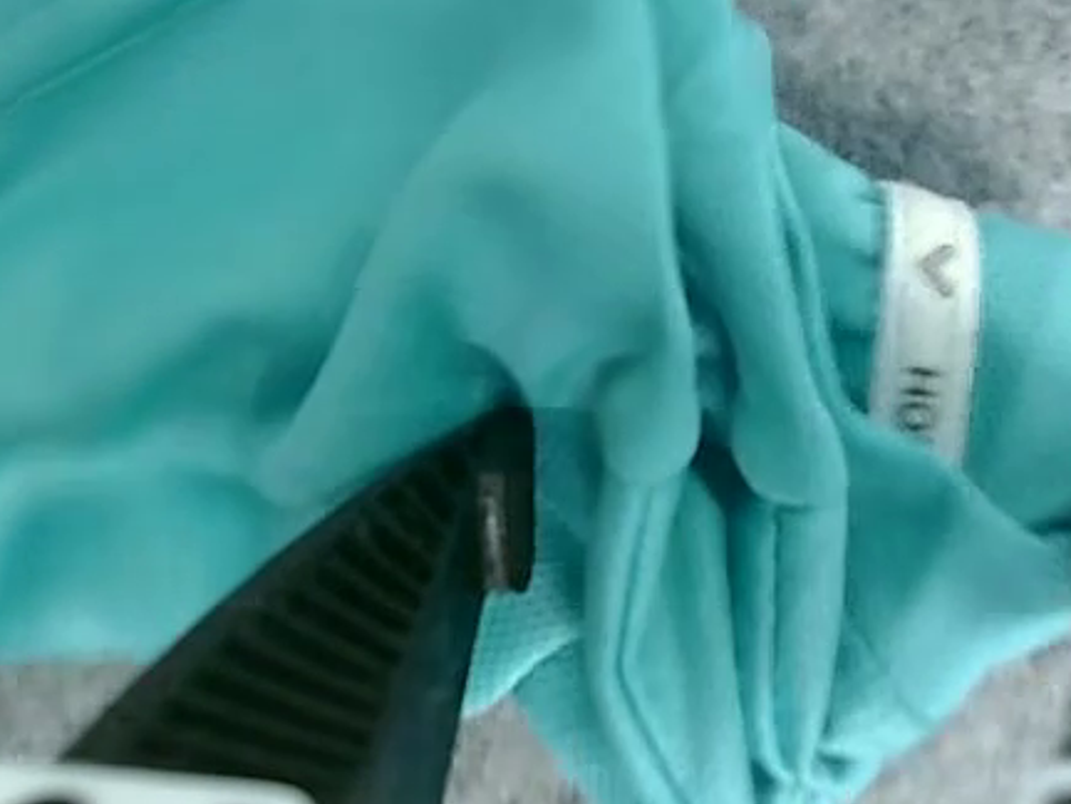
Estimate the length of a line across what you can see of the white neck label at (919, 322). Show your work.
Actual size: about 1.1 cm
Endpoints: (882, 321), (978, 326)
Apparent size = sqrt((978 - 882)^2 + (326 - 321)^2) = 96 px
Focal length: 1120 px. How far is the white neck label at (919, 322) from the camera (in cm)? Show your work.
Distance from the camera = focal length * actual size / apparent size = 1120 * 1.1 / 96 = 12.8 cm
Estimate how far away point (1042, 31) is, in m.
0.149
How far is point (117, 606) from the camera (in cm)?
12.3
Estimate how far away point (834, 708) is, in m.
0.120
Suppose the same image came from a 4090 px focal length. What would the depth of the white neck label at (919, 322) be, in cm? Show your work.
Distance from the camera = focal length * actual size / apparent size = 4090 * 1.1 / 96 = 46.9 cm
